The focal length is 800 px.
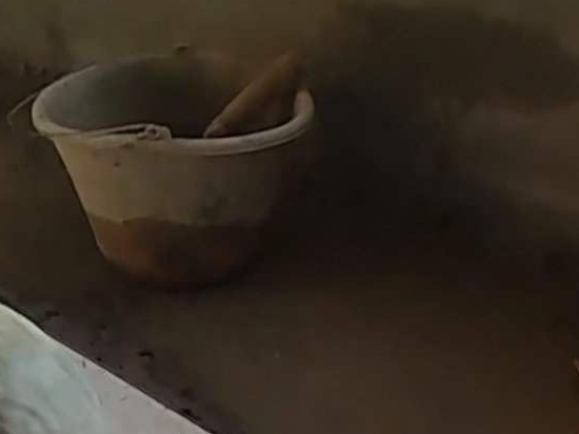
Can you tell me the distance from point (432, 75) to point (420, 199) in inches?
5.76

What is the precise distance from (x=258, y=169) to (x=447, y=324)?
0.942 ft

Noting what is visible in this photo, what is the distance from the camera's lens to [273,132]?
0.78 metres

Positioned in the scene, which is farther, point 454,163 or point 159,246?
point 454,163

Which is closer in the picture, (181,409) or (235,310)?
(181,409)

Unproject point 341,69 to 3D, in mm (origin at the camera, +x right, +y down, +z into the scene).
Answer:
(58, -165, 894)

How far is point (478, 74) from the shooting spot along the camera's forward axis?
91.8 centimetres

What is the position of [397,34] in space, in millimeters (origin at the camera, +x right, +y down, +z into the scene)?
(119, -202, 883)

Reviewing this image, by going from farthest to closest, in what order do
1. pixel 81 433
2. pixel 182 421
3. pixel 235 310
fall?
pixel 235 310 > pixel 182 421 > pixel 81 433

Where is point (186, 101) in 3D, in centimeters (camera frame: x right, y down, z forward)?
(-12.8, -14.4, 98.9)

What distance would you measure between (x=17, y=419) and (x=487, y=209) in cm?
84.3

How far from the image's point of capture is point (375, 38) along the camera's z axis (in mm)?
877

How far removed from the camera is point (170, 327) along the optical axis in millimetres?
836

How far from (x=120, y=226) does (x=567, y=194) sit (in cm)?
48.9

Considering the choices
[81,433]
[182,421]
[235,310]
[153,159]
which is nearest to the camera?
[81,433]

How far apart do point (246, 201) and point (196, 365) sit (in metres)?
0.18

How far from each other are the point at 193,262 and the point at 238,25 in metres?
0.29

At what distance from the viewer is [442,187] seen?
95.2 centimetres

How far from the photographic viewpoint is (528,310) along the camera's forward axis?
906 mm

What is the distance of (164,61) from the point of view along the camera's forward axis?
0.92 metres

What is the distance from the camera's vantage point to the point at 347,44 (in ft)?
2.90

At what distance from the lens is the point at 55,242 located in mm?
1038

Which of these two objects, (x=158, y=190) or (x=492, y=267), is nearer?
(x=158, y=190)
